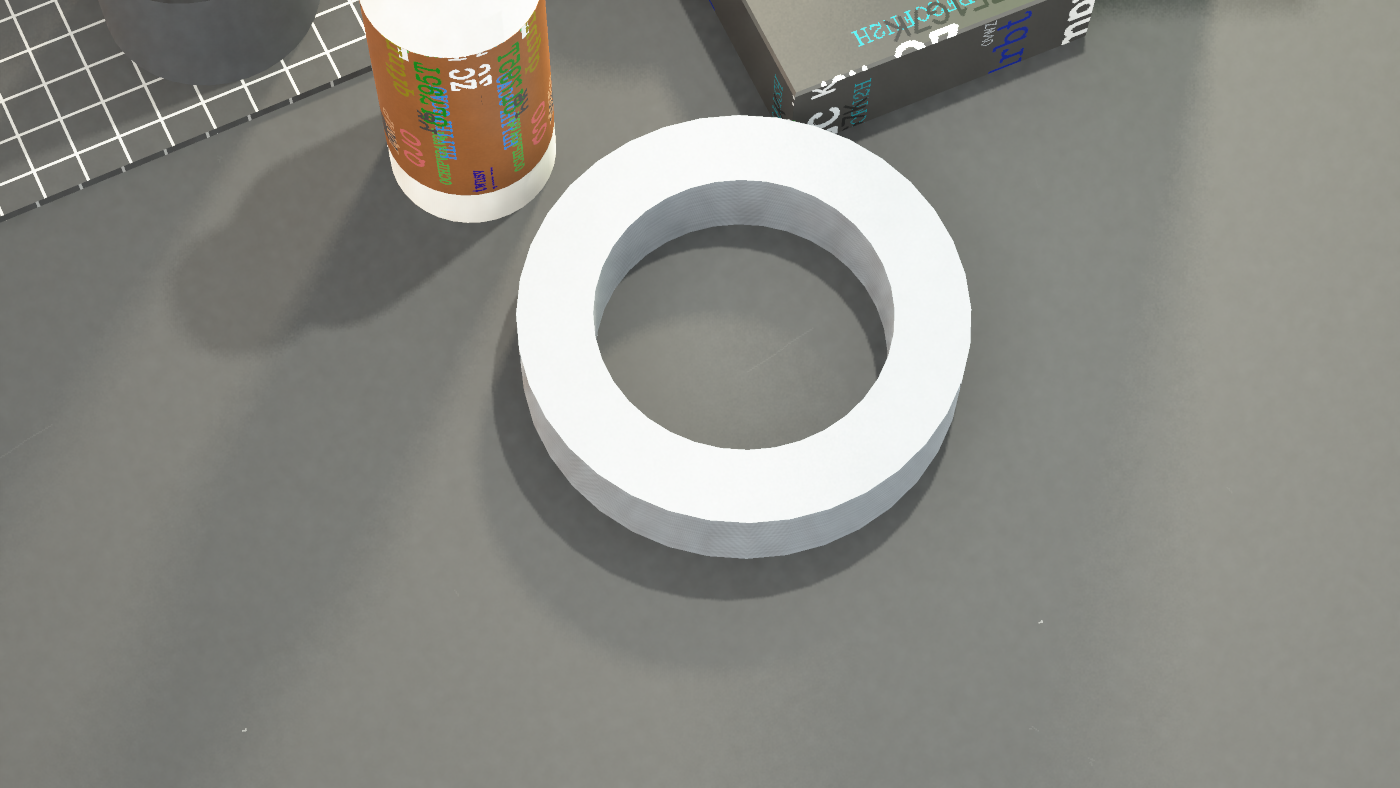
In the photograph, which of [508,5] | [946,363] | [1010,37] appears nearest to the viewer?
[508,5]

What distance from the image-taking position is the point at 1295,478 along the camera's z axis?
2.178 feet

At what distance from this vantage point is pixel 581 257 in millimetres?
661

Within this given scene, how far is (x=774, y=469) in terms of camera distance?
637mm

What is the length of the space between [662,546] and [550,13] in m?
0.161

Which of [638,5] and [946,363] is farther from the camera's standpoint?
[638,5]

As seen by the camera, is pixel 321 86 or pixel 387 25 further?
pixel 321 86

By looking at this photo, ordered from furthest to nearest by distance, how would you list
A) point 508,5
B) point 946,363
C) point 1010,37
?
point 1010,37 > point 946,363 > point 508,5

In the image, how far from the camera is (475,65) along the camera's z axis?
62.3 cm

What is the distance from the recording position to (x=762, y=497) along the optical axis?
0.634 m

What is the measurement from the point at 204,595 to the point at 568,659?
92mm

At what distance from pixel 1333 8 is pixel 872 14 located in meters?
0.136

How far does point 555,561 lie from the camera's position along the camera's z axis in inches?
25.68

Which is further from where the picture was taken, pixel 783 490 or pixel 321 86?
pixel 321 86

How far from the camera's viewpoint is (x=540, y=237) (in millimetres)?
663

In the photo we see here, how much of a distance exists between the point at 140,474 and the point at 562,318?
11.5 centimetres

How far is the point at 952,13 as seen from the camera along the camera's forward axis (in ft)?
2.254

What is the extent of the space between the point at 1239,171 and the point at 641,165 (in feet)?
0.535

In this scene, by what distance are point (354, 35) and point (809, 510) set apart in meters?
0.193

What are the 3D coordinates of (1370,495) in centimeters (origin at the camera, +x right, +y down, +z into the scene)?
(17.1, 2.6, 66.2)

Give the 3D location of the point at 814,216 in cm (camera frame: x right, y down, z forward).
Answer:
(3.0, -4.6, 67.8)

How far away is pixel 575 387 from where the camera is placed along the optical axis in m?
0.646

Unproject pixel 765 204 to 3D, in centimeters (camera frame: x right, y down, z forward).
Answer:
(1.7, -5.0, 68.2)
